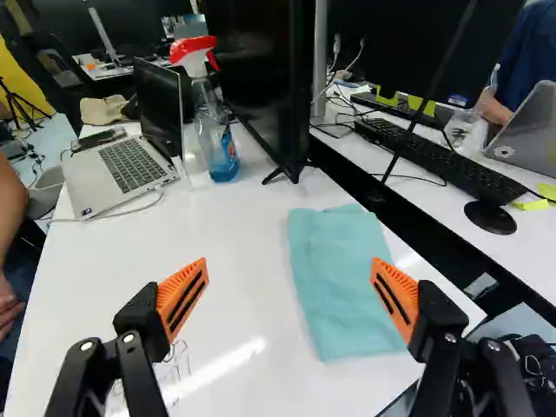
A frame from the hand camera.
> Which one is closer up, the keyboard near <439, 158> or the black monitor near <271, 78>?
black monitor
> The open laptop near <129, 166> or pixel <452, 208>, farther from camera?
open laptop near <129, 166>
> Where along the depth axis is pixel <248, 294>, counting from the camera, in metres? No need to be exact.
0.31
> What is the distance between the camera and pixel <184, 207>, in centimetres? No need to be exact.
45
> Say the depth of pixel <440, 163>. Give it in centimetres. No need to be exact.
48
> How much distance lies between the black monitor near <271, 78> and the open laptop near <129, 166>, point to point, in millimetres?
442
